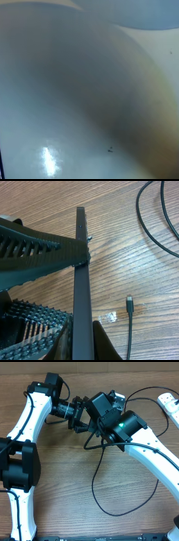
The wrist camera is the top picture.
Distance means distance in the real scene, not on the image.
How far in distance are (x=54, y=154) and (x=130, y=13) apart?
2.16 inches

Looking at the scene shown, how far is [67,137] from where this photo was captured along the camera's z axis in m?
0.080

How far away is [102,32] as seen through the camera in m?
0.067

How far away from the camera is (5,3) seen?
6.4 cm

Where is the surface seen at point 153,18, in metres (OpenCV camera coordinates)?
(0.018, -0.020, 0.065)

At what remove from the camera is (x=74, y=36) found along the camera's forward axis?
6.8 centimetres

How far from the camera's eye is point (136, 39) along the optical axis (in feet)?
0.222

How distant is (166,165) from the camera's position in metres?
0.084

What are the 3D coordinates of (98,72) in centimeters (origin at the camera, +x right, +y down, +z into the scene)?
(0.3, -0.5, 7.2)

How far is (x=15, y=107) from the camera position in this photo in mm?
76

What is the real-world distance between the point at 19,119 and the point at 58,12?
0.126ft

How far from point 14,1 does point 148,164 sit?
0.235 ft

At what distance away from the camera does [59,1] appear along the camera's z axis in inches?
2.52

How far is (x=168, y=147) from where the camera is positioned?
81 mm

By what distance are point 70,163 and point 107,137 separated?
0.018 meters

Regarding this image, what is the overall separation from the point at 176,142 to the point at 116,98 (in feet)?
0.091

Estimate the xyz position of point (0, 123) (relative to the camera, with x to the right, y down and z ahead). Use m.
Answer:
(-0.031, 0.012, 0.078)

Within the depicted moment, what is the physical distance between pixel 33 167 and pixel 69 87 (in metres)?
0.035
